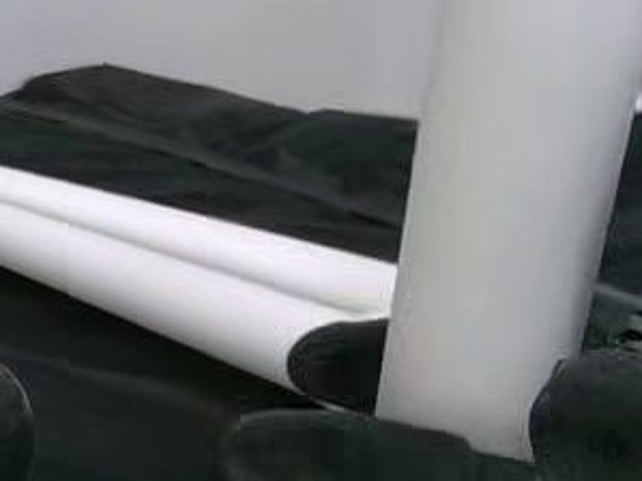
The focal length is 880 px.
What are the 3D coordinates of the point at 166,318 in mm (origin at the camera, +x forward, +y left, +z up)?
(320, 58, -29)

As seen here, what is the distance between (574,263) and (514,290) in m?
0.011

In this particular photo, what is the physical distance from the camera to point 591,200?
0.153 metres

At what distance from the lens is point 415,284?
15.9 cm

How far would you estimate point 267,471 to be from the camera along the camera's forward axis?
15.2 cm

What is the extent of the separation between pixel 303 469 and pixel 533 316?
4.7 cm

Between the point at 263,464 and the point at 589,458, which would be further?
the point at 263,464

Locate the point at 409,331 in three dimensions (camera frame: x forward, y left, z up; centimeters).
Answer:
(16.1, -1.6, -1.7)

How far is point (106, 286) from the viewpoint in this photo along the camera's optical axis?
13.09 inches

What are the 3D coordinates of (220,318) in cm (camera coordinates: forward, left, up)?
(31.2, 3.6, -2.8)

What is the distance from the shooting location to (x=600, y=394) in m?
0.093

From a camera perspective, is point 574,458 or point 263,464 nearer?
point 574,458

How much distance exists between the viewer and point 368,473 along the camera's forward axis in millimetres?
147

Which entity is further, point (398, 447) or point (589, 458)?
point (398, 447)

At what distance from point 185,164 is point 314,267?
205 millimetres

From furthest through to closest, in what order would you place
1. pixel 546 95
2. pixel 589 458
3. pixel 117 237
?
pixel 117 237, pixel 546 95, pixel 589 458

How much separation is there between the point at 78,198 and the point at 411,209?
255mm

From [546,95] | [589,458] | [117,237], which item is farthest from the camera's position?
[117,237]

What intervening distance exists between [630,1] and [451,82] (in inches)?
1.14

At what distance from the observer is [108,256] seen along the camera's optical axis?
0.342 metres

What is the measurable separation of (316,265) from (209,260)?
0.158 feet

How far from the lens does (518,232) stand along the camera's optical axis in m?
0.151

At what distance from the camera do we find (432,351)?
0.517ft
